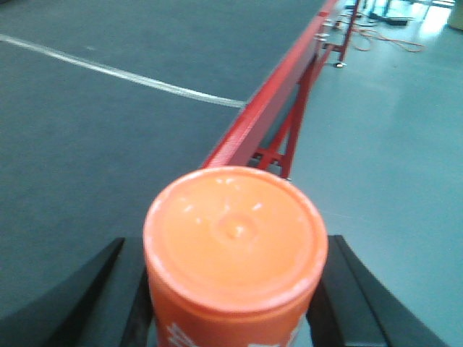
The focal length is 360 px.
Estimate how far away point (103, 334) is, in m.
0.078
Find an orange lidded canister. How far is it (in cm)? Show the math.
Position in the image: (236, 230)
Edges: (144, 256), (327, 256)
Apparent span = 327 - 144 = 183 px
Physical span ~ 4.6 cm
Distance from the camera = focal length * physical span / apparent span = 360 * 4.6 / 183 = 9.0 cm
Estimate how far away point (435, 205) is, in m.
1.554
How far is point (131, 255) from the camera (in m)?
0.104
